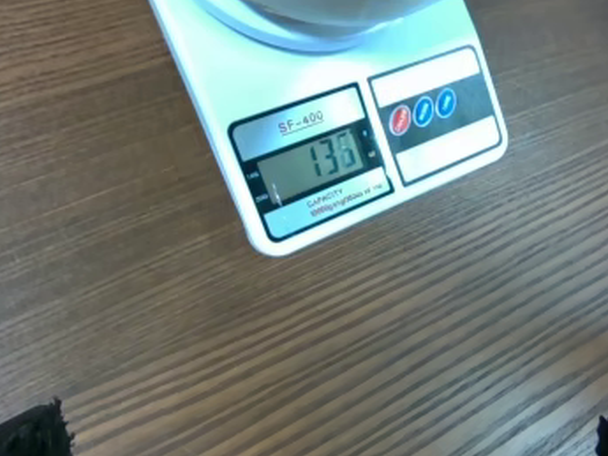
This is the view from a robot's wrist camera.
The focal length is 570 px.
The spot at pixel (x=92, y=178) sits two hundred fifty millimetres from the camera.
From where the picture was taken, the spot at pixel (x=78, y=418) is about two hundred thirty-seven millimetres away.
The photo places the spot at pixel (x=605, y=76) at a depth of three hundred forty-nine millimetres.
